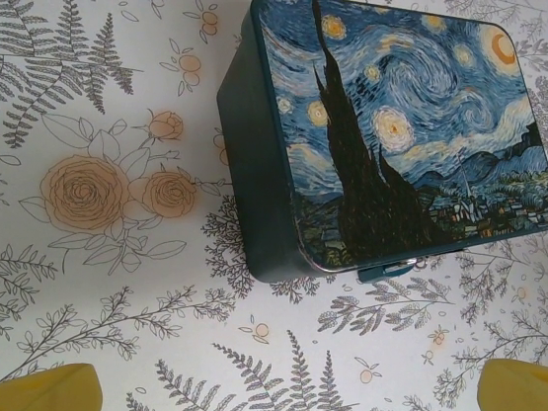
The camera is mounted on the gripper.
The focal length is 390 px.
Input: Which side of the fingers is the painted box seen at (381, 130) on, and how far over, in meters? A rough figure will do.
Output: 0.04 metres to the right
Input: In the robot's wrist image, does the tool tip move up or down to aim at the painted box seen at (381, 130)?
Output: up
Input: Compute the distance along the gripper's forward axis from the finger tips to the painted box seen at (381, 130). Measure in meters. A rough figure will do.
Output: 0.11 metres
